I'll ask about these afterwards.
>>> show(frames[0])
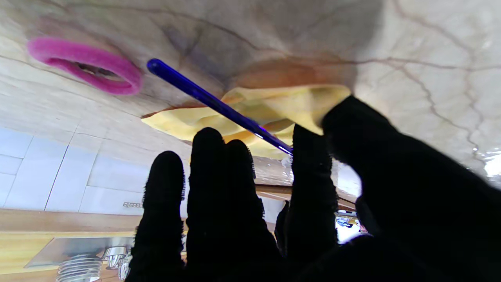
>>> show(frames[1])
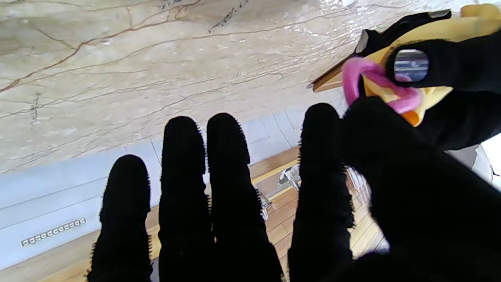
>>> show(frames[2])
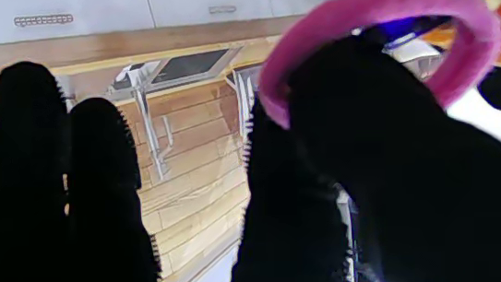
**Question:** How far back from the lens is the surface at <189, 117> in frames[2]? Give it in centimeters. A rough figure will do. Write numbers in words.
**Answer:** Seventy-two centimetres.

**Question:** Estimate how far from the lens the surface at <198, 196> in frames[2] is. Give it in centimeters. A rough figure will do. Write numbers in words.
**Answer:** Seventy-two centimetres.

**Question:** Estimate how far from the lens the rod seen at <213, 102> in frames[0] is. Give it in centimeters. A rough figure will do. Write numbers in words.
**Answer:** Ten centimetres.

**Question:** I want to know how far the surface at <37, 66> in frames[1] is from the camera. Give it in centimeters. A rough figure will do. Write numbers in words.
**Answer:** Eighteen centimetres.

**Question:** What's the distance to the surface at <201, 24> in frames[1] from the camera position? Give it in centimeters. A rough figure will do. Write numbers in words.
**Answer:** Twenty-one centimetres.

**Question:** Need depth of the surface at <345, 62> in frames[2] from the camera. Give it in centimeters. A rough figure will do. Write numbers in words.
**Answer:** Nine centimetres.

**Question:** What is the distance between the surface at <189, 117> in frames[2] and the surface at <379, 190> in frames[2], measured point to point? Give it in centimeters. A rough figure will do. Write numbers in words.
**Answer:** Sixty-five centimetres.

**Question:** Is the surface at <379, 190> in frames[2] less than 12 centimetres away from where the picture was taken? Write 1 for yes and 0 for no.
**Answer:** 1

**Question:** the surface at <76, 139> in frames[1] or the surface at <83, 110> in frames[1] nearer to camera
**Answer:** The surface at <83, 110> in frames[1].

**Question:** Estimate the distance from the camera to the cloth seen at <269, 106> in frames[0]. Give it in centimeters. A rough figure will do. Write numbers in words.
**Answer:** Ten centimetres.

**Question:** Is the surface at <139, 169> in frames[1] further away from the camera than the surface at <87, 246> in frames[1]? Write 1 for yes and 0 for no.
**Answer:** 0

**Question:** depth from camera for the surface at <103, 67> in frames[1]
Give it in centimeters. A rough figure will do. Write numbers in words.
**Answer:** Twenty-one centimetres.

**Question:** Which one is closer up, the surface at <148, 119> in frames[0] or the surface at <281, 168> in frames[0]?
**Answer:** The surface at <148, 119> in frames[0].

